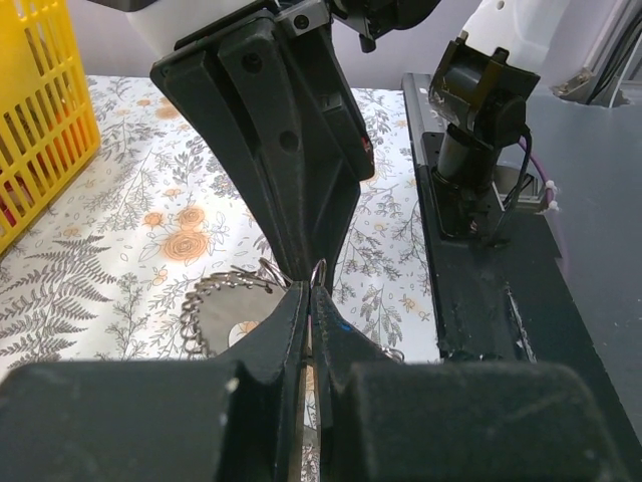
### What's the length of the vector from the surface at (221, 34) to the surface at (130, 34)?
614 mm

### Where along the depth axis is the surface at (130, 34), counting from the camera?
639 mm

### Give me the depth of the surface at (237, 47).
144 mm

### The surface at (274, 207) and the surface at (212, 267): which is further from the camera?
The surface at (212, 267)

### Determine whether the surface at (68, 147) or the surface at (221, 34) is closer to the camera.
The surface at (221, 34)

### What's the straight distance from the surface at (282, 73) over to the surface at (237, 47)?
19 mm

### How far into the scene is the surface at (282, 73), counting from the camera?
148 mm

